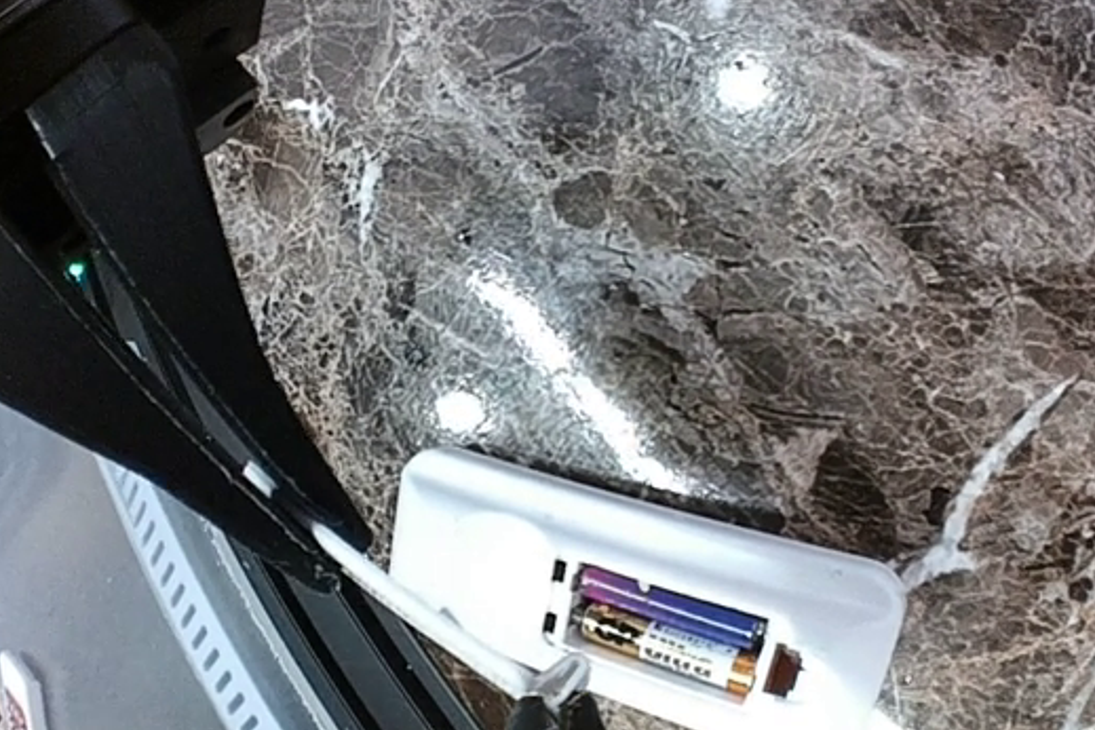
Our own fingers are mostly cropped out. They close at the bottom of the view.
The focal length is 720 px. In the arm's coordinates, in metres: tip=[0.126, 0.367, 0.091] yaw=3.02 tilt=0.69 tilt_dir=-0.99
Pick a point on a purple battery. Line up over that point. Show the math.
Purple battery: at (728, 627)
Where the gripper would land: (692, 610)
Gap right in the image ≈ 0.008 m
Gap up in the image ≈ -0.003 m
Image right, in the arm's axes = (cos(yaw), sin(yaw)) = (cos(3.02), sin(3.02)) = (-0.993, 0.121)
Image up, in the arm's axes = (-sin(yaw), cos(yaw)) = (-0.121, -0.993)
Move = gap right × image right + gap up × image up = 0.008 × (-0.993, 0.121) + (-0.003) × (-0.121, -0.993) = (-0.008, 0.004) m
New position = tip + move = (0.126, 0.367) + (-0.008, 0.004) = (0.118, 0.371) m
Distance to move = √((-0.008)² + 0.004²) = 0.009 m
Lined up before the move (within 0.02 m)? 0.009 < 0.02, so yes
